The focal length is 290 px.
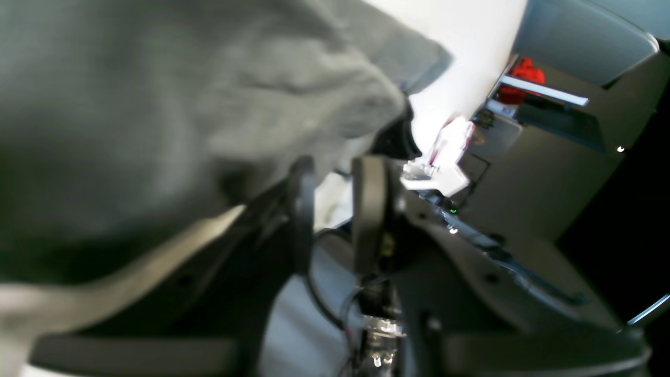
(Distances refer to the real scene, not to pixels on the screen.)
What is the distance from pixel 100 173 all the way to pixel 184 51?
0.059 m

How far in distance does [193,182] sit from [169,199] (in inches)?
0.55

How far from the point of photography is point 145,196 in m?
0.129

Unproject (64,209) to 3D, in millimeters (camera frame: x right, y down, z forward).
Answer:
(-105, 7, 107)

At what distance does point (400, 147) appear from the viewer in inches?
14.60

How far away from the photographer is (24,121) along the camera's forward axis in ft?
0.281

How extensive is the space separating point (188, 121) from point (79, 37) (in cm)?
4.9

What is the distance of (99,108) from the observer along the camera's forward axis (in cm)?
10.0

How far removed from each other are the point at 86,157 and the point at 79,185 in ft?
0.038

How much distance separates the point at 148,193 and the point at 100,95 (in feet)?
0.154

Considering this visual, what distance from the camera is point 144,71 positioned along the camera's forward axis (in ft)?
0.350

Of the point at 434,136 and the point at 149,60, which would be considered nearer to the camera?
the point at 149,60

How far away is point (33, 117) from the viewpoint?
87 millimetres

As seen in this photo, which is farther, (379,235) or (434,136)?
(434,136)

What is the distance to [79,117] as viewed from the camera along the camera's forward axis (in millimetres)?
96

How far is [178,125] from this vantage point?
0.417ft

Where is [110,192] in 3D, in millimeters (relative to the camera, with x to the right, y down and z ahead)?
(-95, 1, 116)

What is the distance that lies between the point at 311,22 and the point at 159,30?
0.080 metres

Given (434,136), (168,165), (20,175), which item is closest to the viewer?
(20,175)

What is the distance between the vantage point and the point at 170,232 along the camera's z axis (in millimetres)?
151

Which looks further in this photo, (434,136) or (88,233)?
(434,136)

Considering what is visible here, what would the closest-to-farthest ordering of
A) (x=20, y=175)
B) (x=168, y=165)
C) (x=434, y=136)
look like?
(x=20, y=175)
(x=168, y=165)
(x=434, y=136)

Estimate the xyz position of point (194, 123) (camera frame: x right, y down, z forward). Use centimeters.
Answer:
(-6.9, -3.2, 13.4)
